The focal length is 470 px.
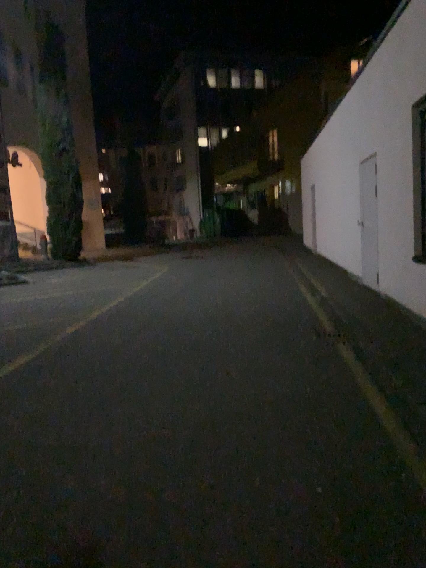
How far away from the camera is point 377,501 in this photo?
7.53 ft

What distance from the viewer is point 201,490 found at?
2424mm

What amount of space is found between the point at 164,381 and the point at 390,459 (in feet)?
6.41

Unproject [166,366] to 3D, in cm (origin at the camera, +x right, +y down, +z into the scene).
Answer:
(-43, 83, 442)

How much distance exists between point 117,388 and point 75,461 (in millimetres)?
1141

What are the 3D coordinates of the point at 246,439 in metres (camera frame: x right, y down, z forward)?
(0.22, 1.02, 2.95)

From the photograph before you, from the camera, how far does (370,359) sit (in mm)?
4379

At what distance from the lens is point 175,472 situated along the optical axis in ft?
8.52

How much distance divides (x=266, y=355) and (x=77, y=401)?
1.90m

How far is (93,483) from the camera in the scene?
2.51 meters

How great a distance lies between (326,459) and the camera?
8.81 ft

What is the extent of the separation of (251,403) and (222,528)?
4.52 feet

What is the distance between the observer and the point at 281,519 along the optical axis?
219cm

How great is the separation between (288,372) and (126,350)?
5.94 ft

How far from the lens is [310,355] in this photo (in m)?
4.59

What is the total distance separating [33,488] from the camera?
2.50 meters

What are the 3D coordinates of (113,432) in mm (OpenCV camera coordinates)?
(-653, 1024, 3090)
